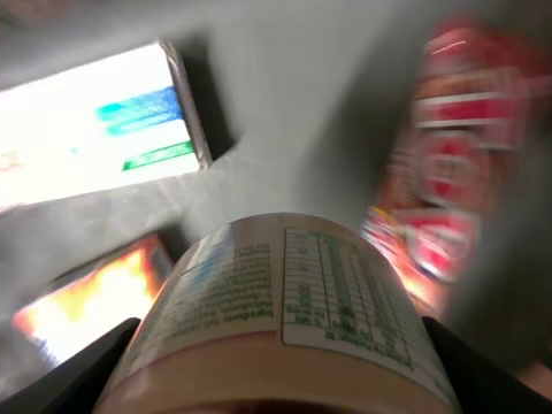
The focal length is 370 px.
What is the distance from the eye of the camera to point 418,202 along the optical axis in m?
0.163

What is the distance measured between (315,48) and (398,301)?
4.71 inches

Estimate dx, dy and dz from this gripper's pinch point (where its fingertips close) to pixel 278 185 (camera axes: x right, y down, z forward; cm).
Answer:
(0.4, -4.4, 8.4)

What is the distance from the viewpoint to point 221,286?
72mm

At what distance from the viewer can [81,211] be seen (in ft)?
0.607

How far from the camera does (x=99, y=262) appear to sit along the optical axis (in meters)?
0.178

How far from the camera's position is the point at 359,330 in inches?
2.52

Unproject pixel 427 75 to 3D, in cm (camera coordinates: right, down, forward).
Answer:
(6.4, -5.6, 15.9)

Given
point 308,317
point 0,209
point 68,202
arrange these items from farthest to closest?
1. point 68,202
2. point 0,209
3. point 308,317

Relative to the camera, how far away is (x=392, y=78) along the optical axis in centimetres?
16.3

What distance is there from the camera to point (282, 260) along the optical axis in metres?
0.077

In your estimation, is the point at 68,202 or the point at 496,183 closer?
the point at 496,183

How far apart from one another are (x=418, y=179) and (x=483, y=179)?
0.087 ft

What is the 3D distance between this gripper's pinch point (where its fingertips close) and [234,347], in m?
0.039

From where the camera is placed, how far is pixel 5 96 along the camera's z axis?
146 millimetres

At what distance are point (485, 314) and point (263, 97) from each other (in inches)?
6.23

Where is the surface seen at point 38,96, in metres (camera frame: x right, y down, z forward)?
(-0.093, -0.044, 0.144)

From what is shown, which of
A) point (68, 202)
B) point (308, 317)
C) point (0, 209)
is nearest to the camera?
point (308, 317)

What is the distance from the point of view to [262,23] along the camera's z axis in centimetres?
15.7

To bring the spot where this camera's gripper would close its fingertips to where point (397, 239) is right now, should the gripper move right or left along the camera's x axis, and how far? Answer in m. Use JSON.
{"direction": "right", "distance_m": 0.057}

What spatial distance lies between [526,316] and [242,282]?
7.35 inches

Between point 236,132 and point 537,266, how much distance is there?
0.529ft

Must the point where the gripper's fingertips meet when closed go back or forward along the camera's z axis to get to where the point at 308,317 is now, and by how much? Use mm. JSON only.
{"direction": "back", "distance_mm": 31}

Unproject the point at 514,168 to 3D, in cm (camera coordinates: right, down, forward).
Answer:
(11.0, -1.8, 17.3)

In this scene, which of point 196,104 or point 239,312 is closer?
point 239,312

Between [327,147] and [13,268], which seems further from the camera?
[13,268]
